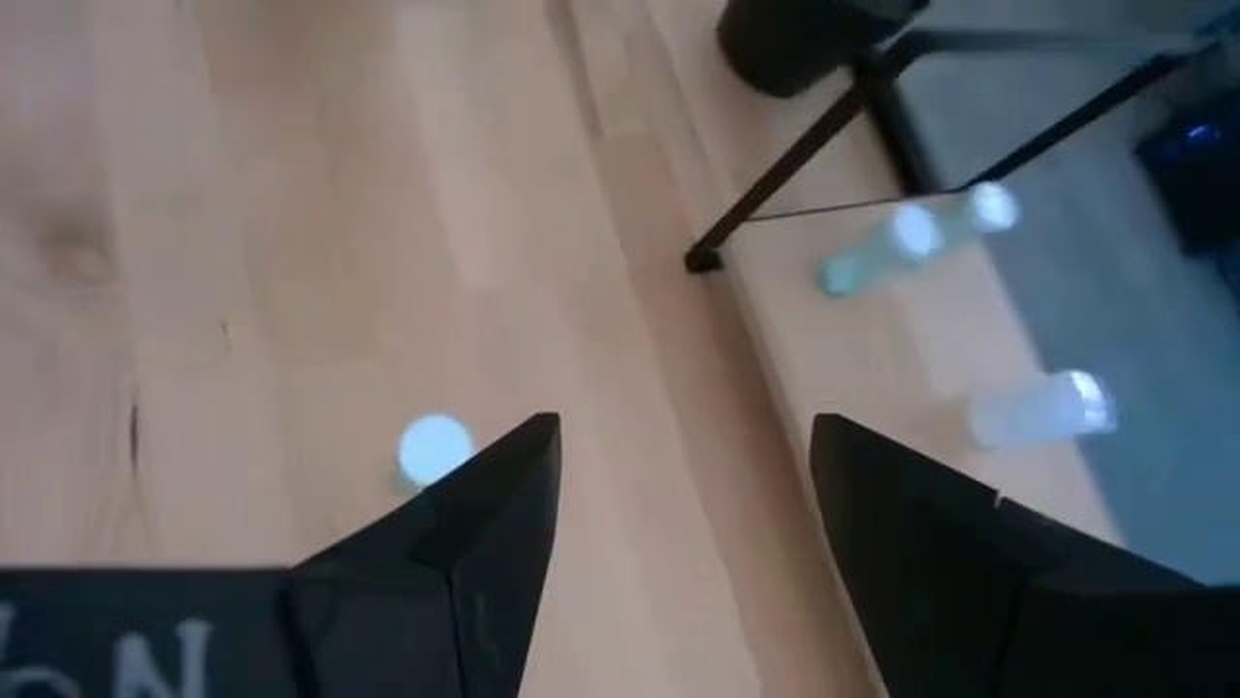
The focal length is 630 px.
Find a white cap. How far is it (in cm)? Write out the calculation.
Pixel: (992, 206)
Edge pixels: (981, 185), (1003, 230)
Apparent span = sqrt((1003 - 981)^2 + (230 - 185)^2) = 50 px
Physical span: about 2.6 cm
Distance = focal length * physical span / apparent span = 630 * 2.6 / 50 = 32.8 cm
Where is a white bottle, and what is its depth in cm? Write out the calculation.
Pixel: (901, 243)
Edge pixels: (831, 293), (934, 218)
Apparent span = sqrt((934 - 831)^2 + (293 - 218)^2) = 127 px
Physical span: about 6.5 cm
Distance = focal length * physical span / apparent span = 630 * 6.5 / 127 = 32.2 cm
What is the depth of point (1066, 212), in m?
2.026
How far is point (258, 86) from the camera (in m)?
0.314
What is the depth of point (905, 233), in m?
0.299
